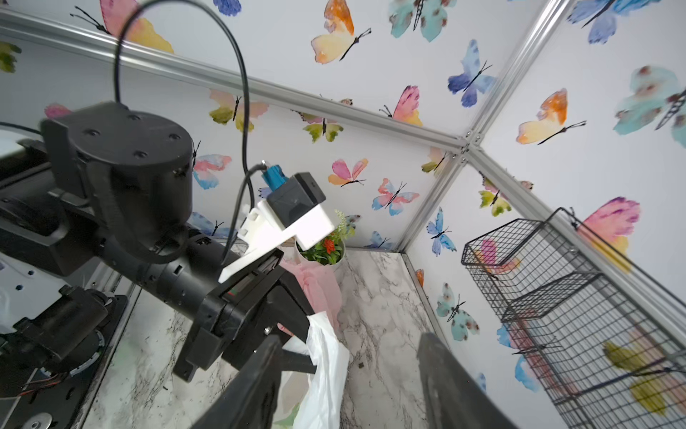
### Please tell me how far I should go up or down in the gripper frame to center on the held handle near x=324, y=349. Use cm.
down 6.4

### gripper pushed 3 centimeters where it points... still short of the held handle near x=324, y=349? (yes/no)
Yes

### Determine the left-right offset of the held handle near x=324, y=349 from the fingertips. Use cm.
left 1.5

